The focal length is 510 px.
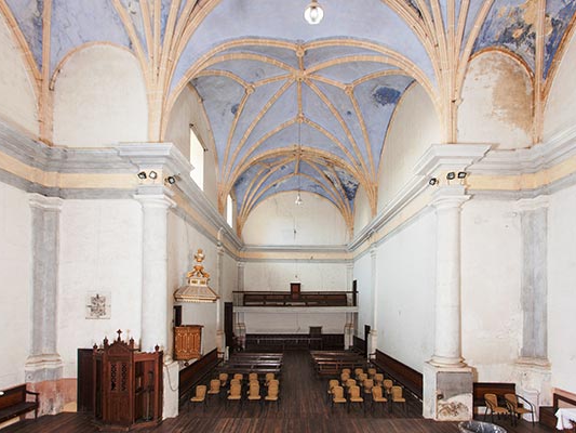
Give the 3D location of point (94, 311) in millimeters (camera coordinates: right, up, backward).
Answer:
(-4079, -1995, -10818)

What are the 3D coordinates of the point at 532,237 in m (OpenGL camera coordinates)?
(5.11, -0.44, -10.56)

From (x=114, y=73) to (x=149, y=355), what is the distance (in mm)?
6151

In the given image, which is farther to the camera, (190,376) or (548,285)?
(190,376)

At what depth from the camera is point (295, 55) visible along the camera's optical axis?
13.6 m

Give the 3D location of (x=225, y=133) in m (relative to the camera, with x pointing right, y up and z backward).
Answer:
(-2.08, 2.75, -16.99)

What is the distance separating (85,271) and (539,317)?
950cm

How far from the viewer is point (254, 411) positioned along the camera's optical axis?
1154 cm

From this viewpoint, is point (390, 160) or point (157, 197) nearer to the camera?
point (157, 197)

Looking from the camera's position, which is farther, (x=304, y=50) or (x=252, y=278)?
(x=252, y=278)

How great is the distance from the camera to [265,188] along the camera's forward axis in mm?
26541

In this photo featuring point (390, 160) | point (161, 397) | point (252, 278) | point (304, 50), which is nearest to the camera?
point (161, 397)

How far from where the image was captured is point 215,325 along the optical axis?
18.8m

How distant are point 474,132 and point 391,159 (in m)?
5.44

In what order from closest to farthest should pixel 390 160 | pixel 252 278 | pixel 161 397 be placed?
pixel 161 397 < pixel 390 160 < pixel 252 278

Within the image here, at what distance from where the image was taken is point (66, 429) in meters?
9.36

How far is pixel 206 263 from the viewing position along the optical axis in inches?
661

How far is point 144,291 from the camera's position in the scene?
10603 millimetres

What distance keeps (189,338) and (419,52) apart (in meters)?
8.10

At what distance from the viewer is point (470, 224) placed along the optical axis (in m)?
10.8

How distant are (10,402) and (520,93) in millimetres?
11965

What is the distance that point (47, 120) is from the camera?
1100 centimetres

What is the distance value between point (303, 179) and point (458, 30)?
16601 mm
